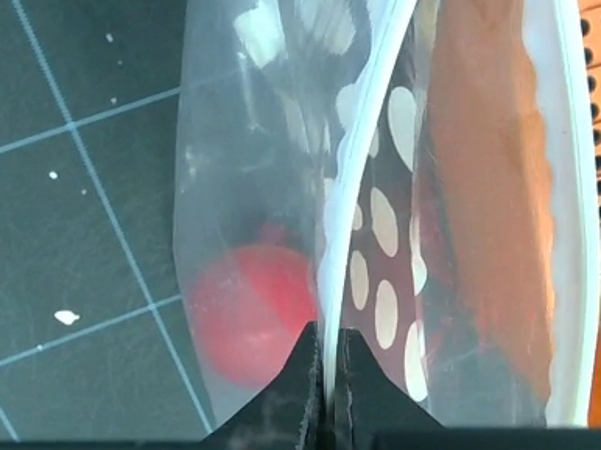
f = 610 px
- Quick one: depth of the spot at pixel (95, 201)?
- 34.2 centimetres.
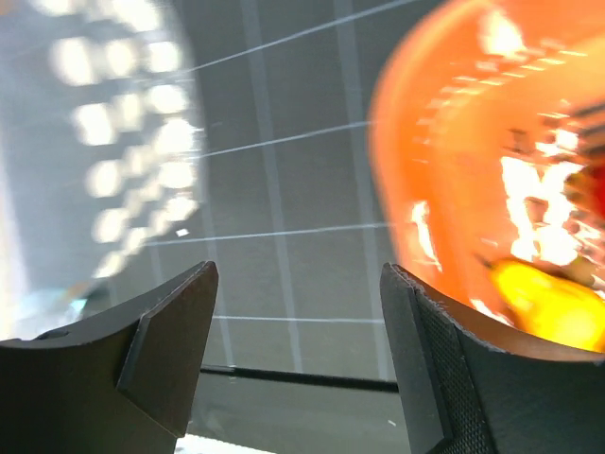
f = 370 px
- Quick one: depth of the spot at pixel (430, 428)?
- 9.4 centimetres.
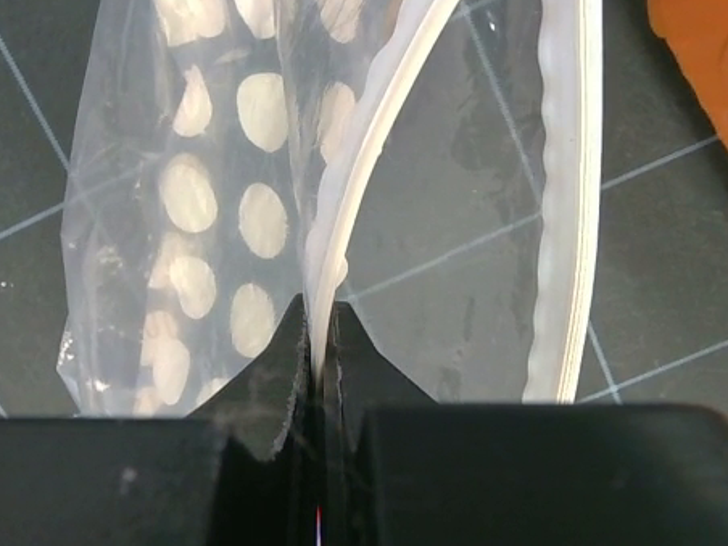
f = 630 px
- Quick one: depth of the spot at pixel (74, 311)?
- 33.5 centimetres.
